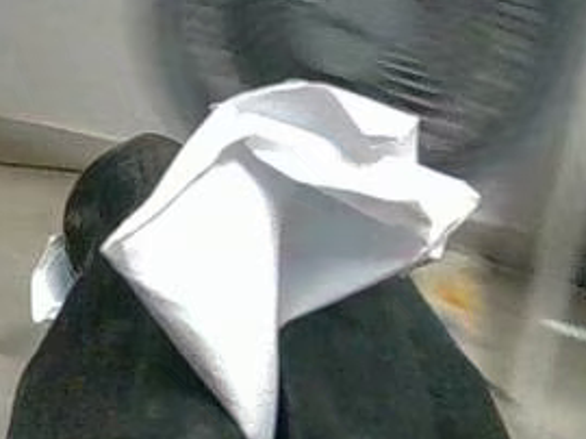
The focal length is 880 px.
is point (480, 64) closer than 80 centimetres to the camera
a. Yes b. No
a.
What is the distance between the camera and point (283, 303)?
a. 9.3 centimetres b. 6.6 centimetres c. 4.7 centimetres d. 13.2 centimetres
b.
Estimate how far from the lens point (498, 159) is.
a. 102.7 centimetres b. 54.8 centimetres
b.
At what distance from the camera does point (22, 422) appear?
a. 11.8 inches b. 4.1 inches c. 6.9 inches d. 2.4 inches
d.
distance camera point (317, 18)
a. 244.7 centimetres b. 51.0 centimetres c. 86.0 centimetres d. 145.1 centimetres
b.
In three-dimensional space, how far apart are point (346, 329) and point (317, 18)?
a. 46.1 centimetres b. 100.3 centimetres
a.
